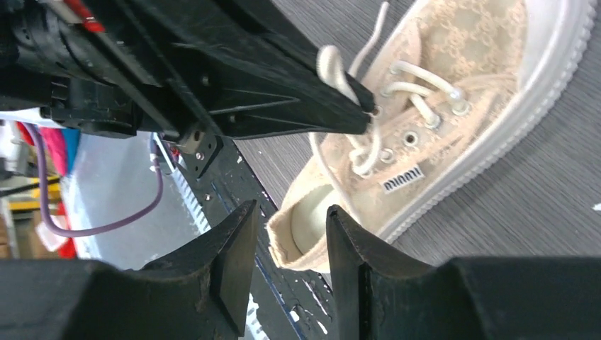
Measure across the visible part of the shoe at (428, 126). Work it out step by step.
Real size ≈ 9.5 cm
Edges: (365, 75), (482, 170)
Size in pixels = √((482 - 365)² + (170 - 75)²) = 151 px
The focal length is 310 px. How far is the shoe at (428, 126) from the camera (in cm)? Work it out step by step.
Depth = focal length × real size / size in pixels = 310 × 9.5 / 151 = 19.5 cm
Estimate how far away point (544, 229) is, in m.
0.182
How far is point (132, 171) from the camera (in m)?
0.530
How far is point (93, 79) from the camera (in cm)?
15.7
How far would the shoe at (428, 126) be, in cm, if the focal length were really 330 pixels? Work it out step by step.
Depth = focal length × real size / size in pixels = 330 × 9.5 / 151 = 20.8 cm
